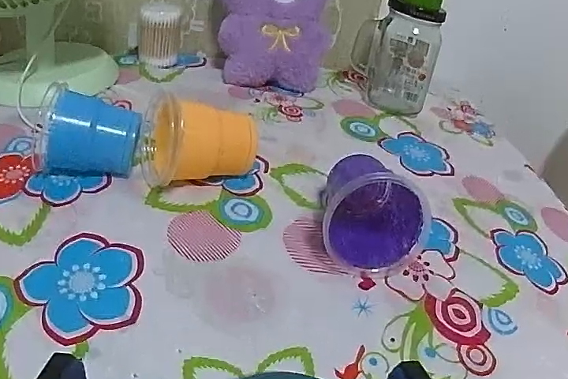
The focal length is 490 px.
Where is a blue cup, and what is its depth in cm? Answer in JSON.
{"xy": [89, 136], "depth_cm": 36.8}
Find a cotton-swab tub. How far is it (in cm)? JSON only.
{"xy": [160, 33], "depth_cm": 58.2}
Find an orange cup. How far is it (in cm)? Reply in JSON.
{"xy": [207, 148], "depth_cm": 37.2}
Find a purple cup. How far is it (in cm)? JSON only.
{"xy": [373, 219], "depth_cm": 38.4}
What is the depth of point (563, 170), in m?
0.842
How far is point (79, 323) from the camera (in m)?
0.283
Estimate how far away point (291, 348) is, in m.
0.286
